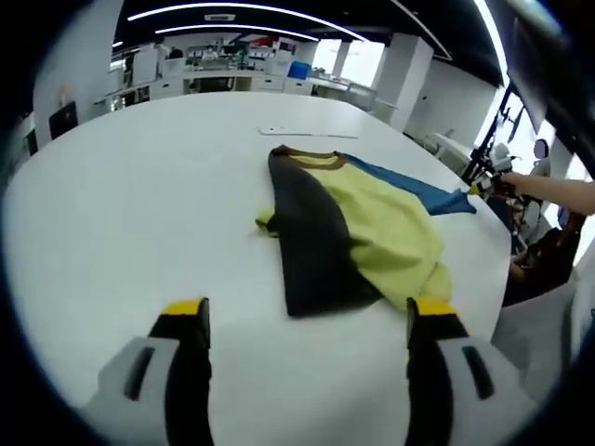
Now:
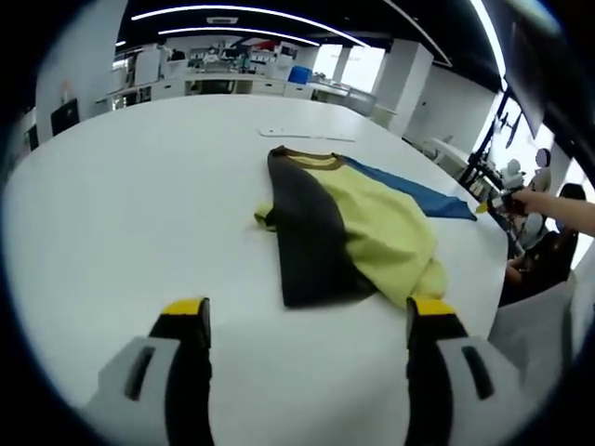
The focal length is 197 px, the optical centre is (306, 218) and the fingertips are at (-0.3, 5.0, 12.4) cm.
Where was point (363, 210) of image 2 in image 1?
[367, 212]
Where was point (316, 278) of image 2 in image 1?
[320, 286]
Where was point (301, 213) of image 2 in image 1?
[303, 216]
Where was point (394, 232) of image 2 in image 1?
[399, 236]
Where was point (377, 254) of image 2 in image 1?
[383, 260]
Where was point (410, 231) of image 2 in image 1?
[415, 235]
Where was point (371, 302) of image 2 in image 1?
[375, 308]
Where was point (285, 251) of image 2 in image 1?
[288, 258]
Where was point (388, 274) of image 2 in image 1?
[392, 279]
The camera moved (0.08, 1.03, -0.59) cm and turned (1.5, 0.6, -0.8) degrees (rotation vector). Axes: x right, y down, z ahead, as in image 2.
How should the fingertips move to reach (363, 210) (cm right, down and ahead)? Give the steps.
Match in image 1: (367, 212)
Lens distortion: small
With the camera's turn undone = (367, 212) rotated by (-1.5, -0.6, 0.8) degrees = (365, 218)
Disparity in y = 218 - 210 = 8 px, too small to triangulate
Estimated depth: about 25.5 cm
Right of the camera: about 7.7 cm
Down from the camera: about -1.1 cm
From the fingertips = (right, down, depth) - fingertips = (7.7, -1.1, 25.5) - (-0.3, 5.0, 12.4) = (8.0, -6.1, 13.1) cm
Would the fingertips close on that exact spot? no
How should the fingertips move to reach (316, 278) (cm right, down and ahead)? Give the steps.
Match in image 1: (320, 286)
Lens distortion: small
With the camera's turn undone = (320, 286) rotated by (-1.5, -0.6, 0.8) degrees = (317, 292)
Disparity in y = 292 - 278 = 14 px
Pixels from centre = 292 - 218 = 74 px
Depth = (focal length * move down - pixels from centre * move ahead) / disparity = (197 * 1.03 - 74 * (-0.59)) / 14 = (202.91 - (-43.66)) / 14 = 246.57 / 14 = 17.6 cm
Right of the camera: about 1.0 cm
Down from the camera: about 5.6 cm
From the fingertips = (right, down, depth) - fingertips = (1.0, 5.6, 17.6) - (-0.3, 5.0, 12.4) = (1.3, 0.6, 5.2) cm
Would the fingertips close on that exact spot? no
